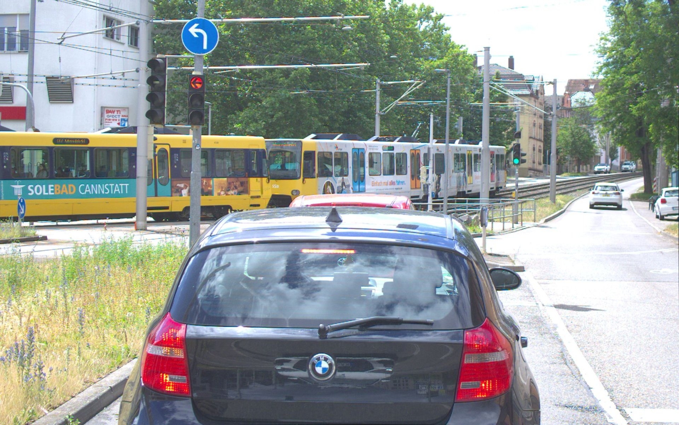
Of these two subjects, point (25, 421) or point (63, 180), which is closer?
point (25, 421)

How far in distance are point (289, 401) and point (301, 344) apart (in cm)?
26

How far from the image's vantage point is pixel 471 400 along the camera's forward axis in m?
4.44

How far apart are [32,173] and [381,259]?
1573 inches

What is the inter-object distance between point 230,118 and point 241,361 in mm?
71317

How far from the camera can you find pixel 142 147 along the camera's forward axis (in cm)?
4635

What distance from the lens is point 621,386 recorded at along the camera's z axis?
31.7ft

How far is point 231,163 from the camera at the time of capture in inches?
1926

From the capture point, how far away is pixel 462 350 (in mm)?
4359

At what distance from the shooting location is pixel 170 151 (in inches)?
1852

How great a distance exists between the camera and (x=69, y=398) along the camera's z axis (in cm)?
798

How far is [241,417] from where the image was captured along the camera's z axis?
4387 mm

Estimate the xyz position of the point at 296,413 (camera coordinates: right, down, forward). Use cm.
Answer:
(-15, 73, 438)

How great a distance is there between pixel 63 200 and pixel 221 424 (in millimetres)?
40552

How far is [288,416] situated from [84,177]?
41260mm

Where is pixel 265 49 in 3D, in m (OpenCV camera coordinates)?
(-4.67, -10.27, 79.03)

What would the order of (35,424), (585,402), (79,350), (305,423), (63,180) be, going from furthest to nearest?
(63,180) → (79,350) → (585,402) → (35,424) → (305,423)

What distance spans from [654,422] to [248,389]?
4.42 meters

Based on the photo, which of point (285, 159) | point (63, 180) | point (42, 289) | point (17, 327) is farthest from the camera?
point (285, 159)

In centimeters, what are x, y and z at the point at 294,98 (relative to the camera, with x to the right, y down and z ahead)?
(-247, -635, 7046)

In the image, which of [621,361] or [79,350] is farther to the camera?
[621,361]

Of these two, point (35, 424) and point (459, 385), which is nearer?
point (459, 385)

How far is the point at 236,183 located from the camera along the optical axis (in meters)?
49.1
